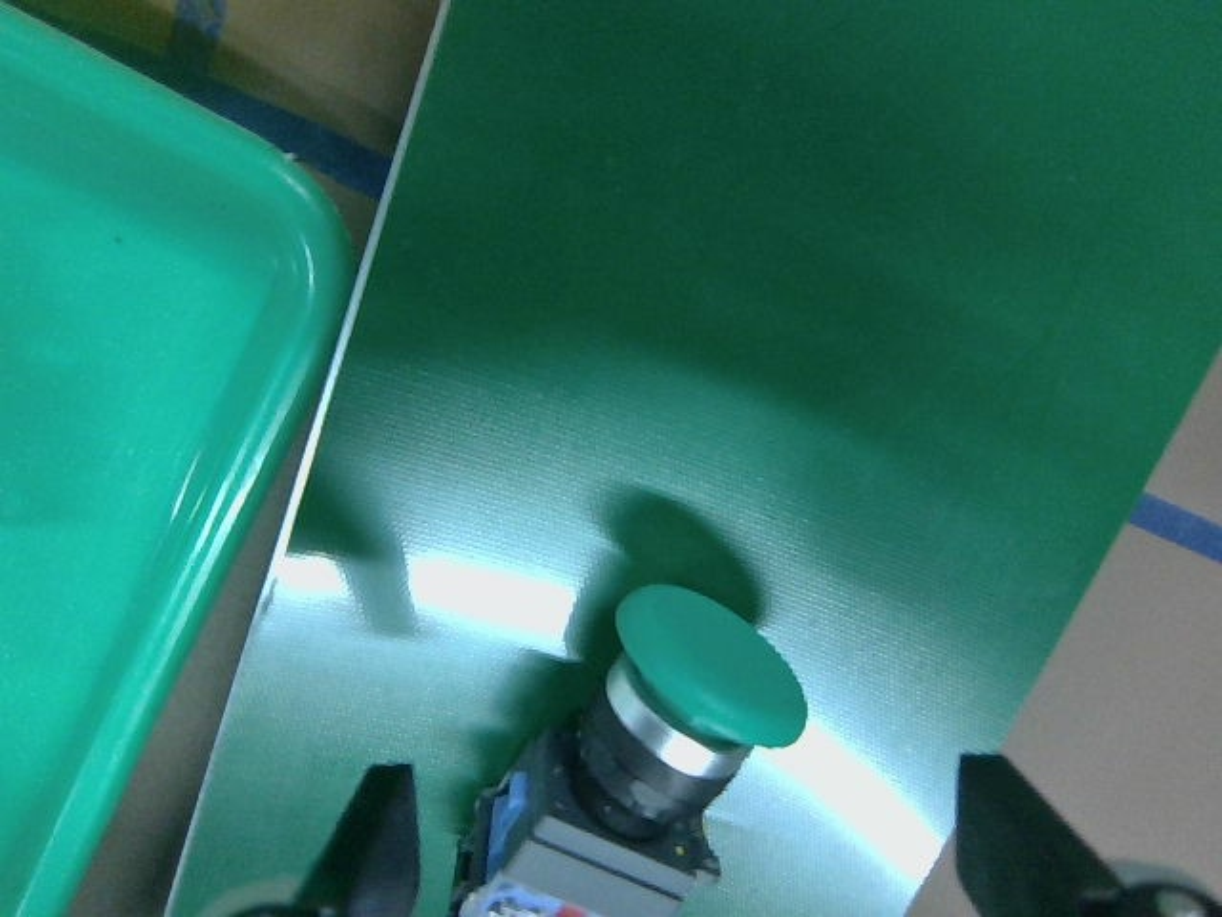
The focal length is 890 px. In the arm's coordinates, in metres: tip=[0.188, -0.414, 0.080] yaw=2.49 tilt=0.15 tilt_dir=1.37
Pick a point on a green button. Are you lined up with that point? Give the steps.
Green button: pixel (715, 677)
Going straight down, the gripper lands at: (680, 778)
Gap right in the image ≈ 0.005 m
Gap up in the image ≈ 0.024 m
Image right, in the arm's axes = (cos(yaw), sin(yaw)) = (cos(2.49), sin(2.49)) = (-0.795, 0.606)
Image up, in the arm's axes = (-sin(yaw), cos(yaw)) = (-0.606, -0.795)
Move = gap right × image right + gap up × image up = 0.005 × (-0.795, 0.606) + 0.024 × (-0.606, -0.795) = (-0.019, -0.016) m
New position = tip + move = (0.188, -0.414) + (-0.019, -0.016) = (0.169, -0.430) m
Length of the move = √((-0.019)² + (-0.016)²) = 0.025 m
Lined up (within 0.02 m)? 0.025 ≥ 0.02, so no
